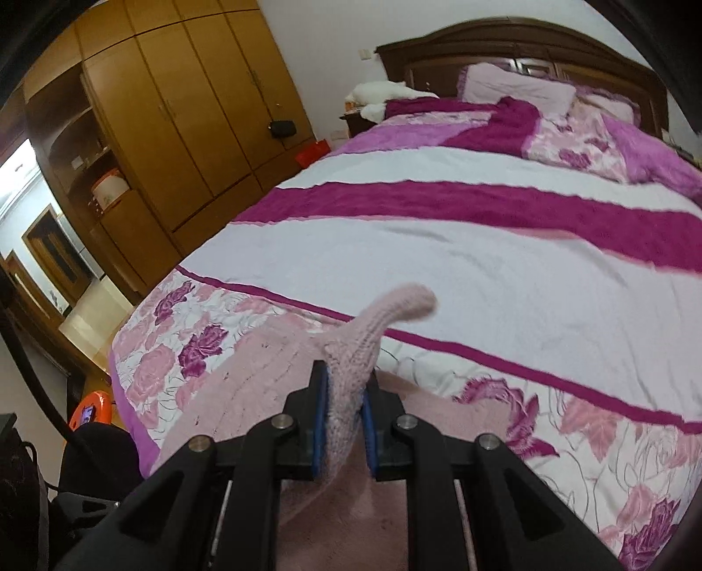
Prompt: Checking: how far is pixel (242,128) from my camera right now? Measure in cm.
Response: The depth is 164.5 centimeters.

Prompt: From this vantage point, how far off is pixel (559,303)? Measure in cm.
Response: Its depth is about 21.0 centimeters.

Prompt: At which pixel can you see the bed, and how far away, in cm? If it isn't there, say "absent".
Response: (483,262), 28.8 centimeters

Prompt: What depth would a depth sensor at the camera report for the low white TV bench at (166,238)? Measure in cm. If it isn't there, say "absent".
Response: absent

